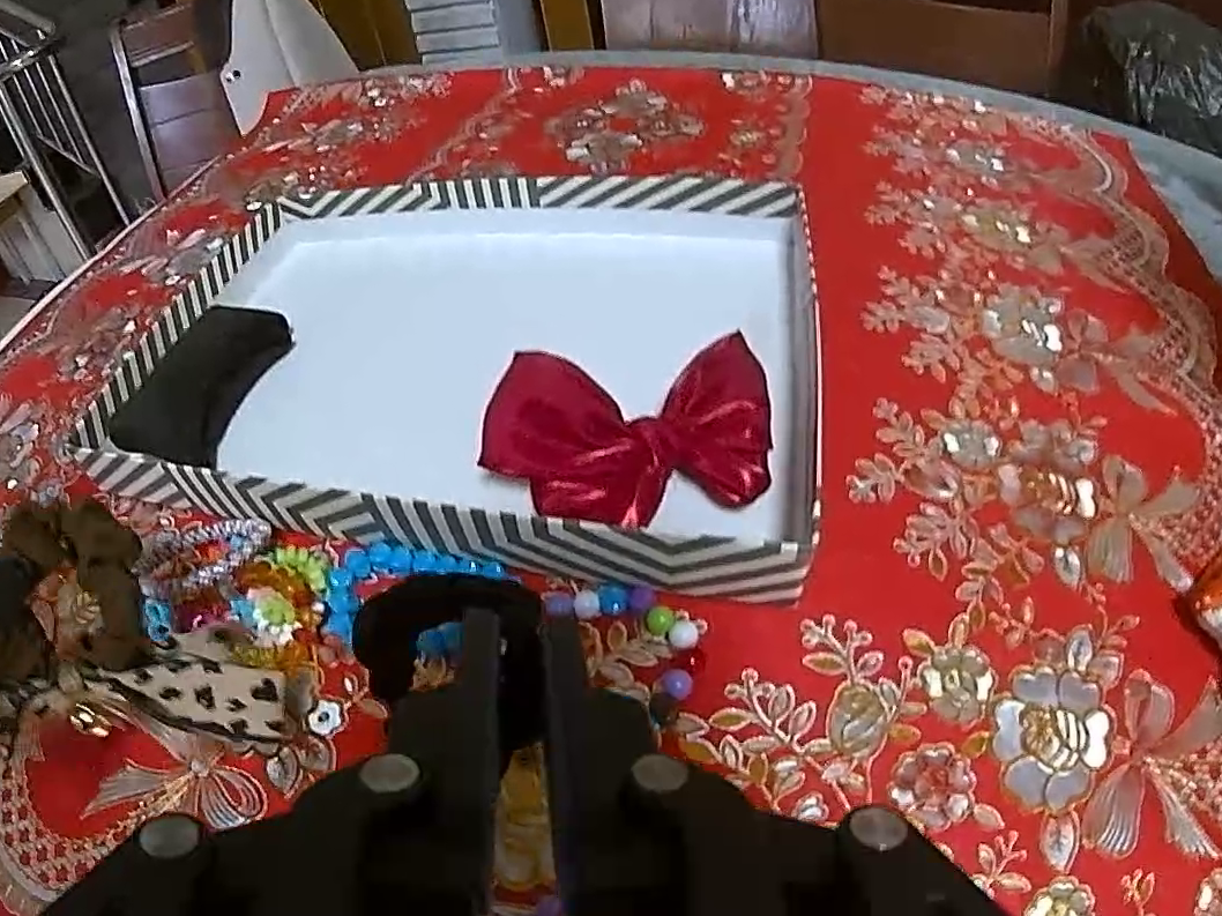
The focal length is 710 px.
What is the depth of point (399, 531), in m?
0.248
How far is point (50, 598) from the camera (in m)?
0.283
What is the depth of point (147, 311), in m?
0.452
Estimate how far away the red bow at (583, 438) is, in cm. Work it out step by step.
Physical size ≈ 10.7 cm
Endpoints: (481, 447), (768, 422)
Apparent size = √((768 − 481)² + (447 − 422)²) = 288 px
Depth = focal length × physical size ÷ apparent size = 710 × 10.7 ÷ 288 = 26.4 cm
